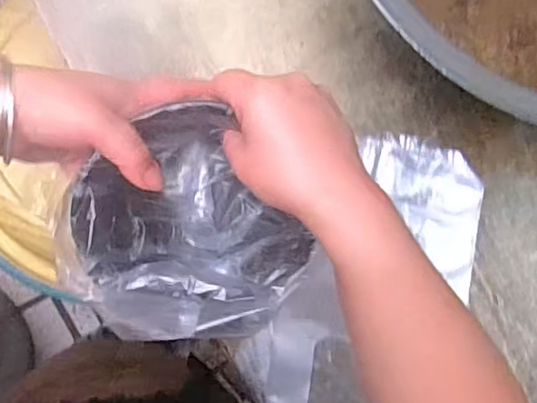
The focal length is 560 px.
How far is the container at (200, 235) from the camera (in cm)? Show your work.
Opposite edges: (56, 237), (314, 238)
Physical size ≈ 17.4 cm
Size in the image = √((314 - 56)² + (238 - 237)²) = 258 px
Depth = focal length · physical size / size in the image = 560 · 17.4 / 258 = 37.8 cm
